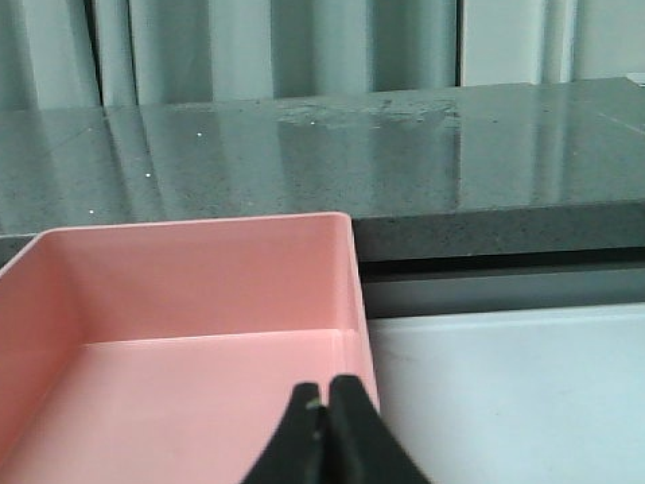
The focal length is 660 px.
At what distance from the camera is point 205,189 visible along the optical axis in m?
0.62

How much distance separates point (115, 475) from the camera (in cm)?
39.0

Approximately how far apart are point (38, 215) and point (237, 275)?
0.19m

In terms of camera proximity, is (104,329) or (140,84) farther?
(140,84)

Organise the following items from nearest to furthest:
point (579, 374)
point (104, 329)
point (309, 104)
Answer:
point (579, 374), point (104, 329), point (309, 104)

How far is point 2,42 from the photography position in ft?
3.61

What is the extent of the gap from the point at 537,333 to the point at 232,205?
27.4cm

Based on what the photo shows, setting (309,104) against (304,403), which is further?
(309,104)

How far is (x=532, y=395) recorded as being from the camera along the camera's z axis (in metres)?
0.45

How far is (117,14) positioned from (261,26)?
22.7 cm

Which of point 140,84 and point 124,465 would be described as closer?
point 124,465

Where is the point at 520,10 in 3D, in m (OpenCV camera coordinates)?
(0.317, -0.371, 1.075)

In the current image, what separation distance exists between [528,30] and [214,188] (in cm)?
69.8

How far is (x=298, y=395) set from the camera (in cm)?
10.3

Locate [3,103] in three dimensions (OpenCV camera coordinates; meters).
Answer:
(-0.536, -0.233, 1.124)

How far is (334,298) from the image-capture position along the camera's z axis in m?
0.53

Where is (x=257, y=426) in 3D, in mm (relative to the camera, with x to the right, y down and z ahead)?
(-42, 119, 427)

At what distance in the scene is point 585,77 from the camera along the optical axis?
112.3cm

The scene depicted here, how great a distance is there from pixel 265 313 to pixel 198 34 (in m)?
0.73

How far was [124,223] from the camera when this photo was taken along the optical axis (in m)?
0.54

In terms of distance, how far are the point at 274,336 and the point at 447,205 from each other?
17.6 cm

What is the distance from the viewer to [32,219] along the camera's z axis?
22.15 inches

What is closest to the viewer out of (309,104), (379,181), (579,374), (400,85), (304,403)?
(304,403)
